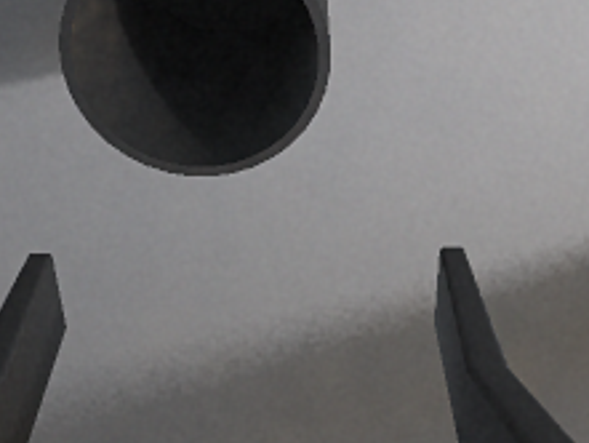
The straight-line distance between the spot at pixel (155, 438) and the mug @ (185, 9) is 22.1 centimetres.
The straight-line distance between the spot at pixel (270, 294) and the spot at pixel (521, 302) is 11.0 centimetres.
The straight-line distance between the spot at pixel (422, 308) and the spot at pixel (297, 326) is 5.6 centimetres.
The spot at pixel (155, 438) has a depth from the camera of 44.8 centimetres.
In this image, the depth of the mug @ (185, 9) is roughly 32.7 centimetres.
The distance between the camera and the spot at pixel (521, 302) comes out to 40.2 centimetres.
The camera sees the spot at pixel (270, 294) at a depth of 40.1 centimetres.
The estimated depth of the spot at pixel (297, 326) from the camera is 41.1 centimetres.
